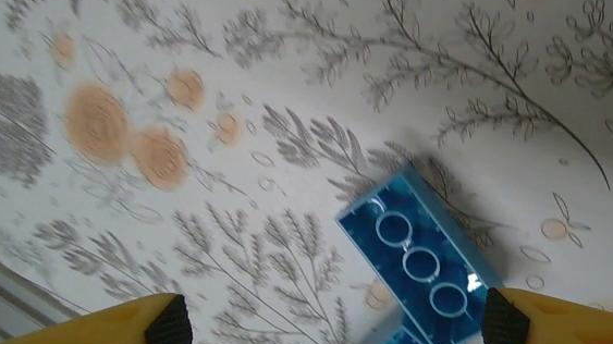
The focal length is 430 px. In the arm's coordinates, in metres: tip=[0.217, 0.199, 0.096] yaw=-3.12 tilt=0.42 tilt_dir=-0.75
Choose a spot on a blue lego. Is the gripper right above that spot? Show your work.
Blue lego: at (401, 228)
Going straight down, the gripper lands at: (388, 221)
Gap right in the image ~ 0.004 m
Gap up in the image ~ -0.003 m
Image right, in the arm's axes = (cos(yaw), sin(yaw)) = (cos(-3.12), sin(-3.12)) = (-1.000, -0.022)
Image up, in the arm's axes = (-sin(yaw), cos(yaw)) = (0.022, -1.000)
Move = gap right * image right + gap up * image up = 0.004 * (-1.000, -0.022) + (-0.003) * (0.022, -1.000) = (-0.004, 0.003) m
Target = tip + move = (0.217, 0.199) + (-0.004, 0.003) = (0.213, 0.202) m
Distance to move = sqrt((-0.004)**2 + 0.003**2) = 0.005 m
Lined up (within 0.02 m)? 0.005 < 0.02, so yes
